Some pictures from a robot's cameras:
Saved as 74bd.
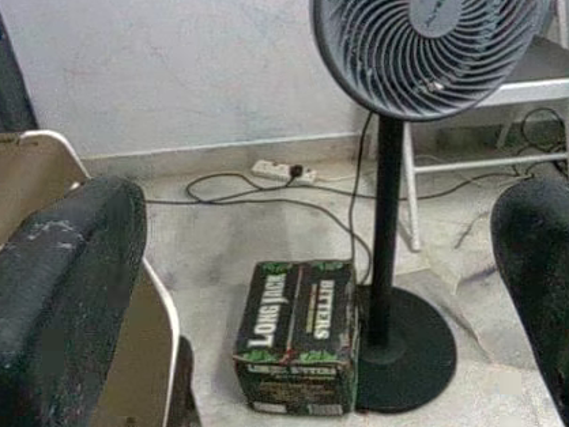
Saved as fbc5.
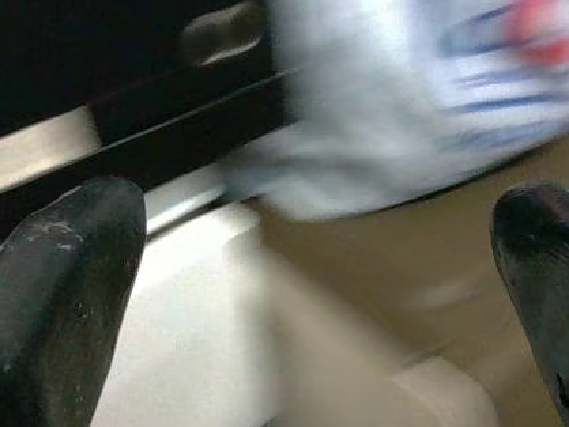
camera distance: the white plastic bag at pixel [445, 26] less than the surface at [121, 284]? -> no
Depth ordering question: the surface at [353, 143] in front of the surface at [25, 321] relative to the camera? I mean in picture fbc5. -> no
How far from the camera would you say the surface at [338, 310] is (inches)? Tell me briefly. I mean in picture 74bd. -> The camera is 36.4 inches from the surface at [338, 310].
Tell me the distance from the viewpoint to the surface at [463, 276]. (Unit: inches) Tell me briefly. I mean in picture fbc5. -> 11.0 inches or so.
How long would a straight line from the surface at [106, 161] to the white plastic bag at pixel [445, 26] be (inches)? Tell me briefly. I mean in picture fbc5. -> Roughly 7.7 inches in a straight line.
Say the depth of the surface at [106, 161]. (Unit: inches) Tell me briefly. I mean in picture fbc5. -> Maybe 9.5 inches.
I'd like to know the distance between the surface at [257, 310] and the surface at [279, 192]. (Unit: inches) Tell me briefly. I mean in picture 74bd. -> Estimated: 20.4 inches.
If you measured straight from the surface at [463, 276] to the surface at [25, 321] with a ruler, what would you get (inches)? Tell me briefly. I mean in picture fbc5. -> 9.8 inches
